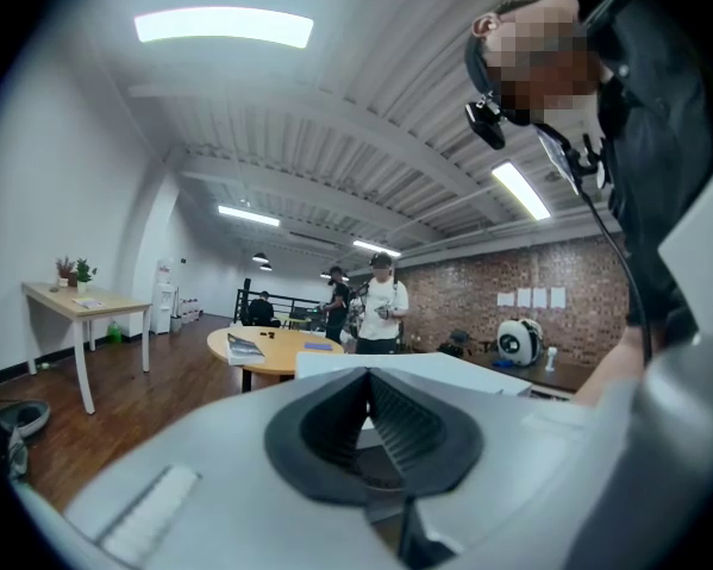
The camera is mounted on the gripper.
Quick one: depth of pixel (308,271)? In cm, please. 484.3
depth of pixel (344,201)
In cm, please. 273.5
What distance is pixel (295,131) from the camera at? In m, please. 1.589
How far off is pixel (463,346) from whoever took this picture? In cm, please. 293.9
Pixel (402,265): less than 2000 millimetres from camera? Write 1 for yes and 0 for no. 0
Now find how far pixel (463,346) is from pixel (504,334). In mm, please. 2176
